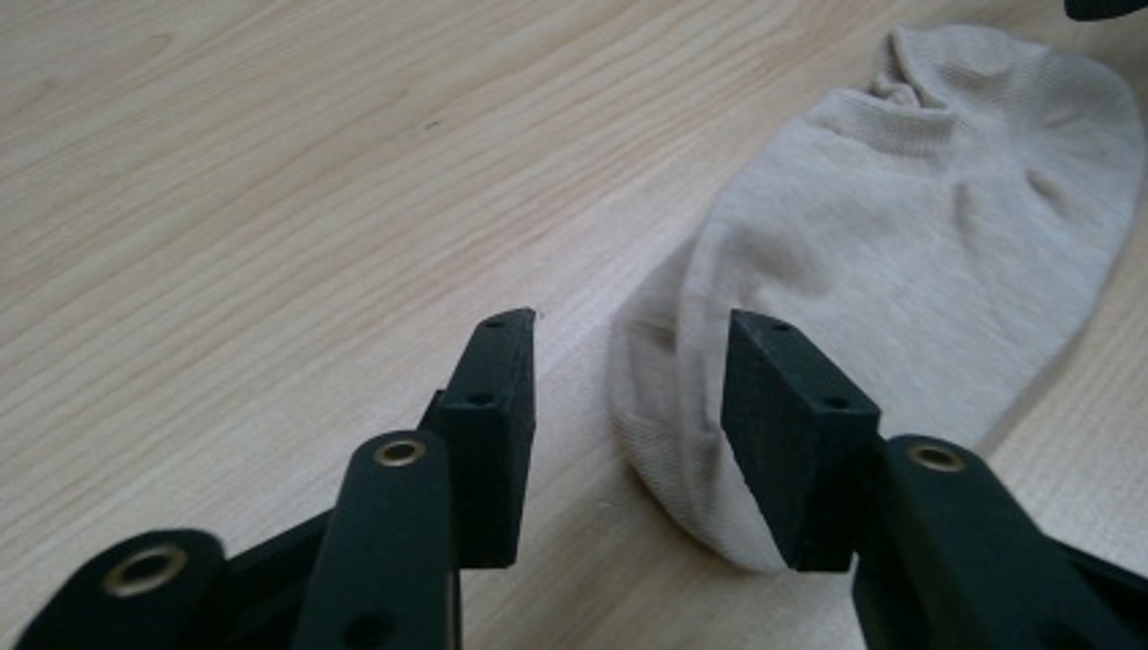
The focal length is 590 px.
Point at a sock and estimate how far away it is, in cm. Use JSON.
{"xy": [919, 226], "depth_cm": 16.4}
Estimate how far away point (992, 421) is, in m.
0.135
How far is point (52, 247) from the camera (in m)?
0.173
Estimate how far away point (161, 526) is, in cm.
13.0
